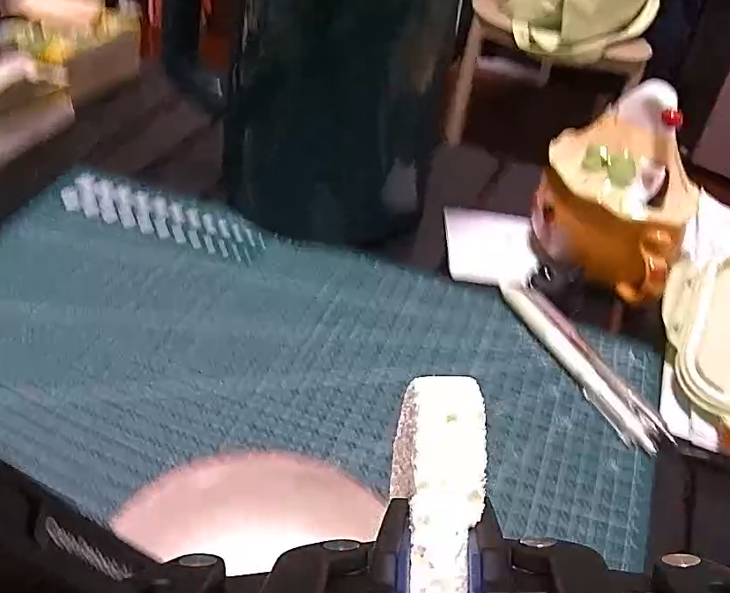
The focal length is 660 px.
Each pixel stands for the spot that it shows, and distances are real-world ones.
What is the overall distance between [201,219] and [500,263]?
157 millimetres

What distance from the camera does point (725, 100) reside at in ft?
5.021

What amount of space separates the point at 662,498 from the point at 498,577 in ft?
0.578

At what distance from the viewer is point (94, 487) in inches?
9.30

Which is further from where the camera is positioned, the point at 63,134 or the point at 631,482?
the point at 63,134

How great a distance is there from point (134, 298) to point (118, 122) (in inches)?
6.65

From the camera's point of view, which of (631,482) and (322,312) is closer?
(631,482)

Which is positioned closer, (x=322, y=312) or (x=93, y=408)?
(x=93, y=408)

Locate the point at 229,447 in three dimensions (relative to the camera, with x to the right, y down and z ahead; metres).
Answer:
(-0.054, 0.058, 0.250)

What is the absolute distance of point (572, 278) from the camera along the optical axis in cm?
31.2

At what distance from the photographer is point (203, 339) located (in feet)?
0.942

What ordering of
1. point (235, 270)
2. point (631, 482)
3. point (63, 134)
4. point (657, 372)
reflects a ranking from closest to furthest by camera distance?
point (631, 482), point (657, 372), point (235, 270), point (63, 134)

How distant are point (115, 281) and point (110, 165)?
10.3 centimetres

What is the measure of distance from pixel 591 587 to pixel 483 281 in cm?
24.4

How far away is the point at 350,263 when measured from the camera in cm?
32.2

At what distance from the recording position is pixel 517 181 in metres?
0.376

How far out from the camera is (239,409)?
10.35 inches

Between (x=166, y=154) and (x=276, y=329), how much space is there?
160mm

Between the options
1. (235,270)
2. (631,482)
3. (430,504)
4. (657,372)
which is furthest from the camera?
(235,270)

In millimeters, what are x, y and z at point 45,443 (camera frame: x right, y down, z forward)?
(-136, 58, 249)

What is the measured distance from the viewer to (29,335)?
288 mm

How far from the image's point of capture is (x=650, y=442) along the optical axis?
0.251m

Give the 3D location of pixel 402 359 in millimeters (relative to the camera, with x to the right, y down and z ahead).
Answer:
(16, 27, 280)
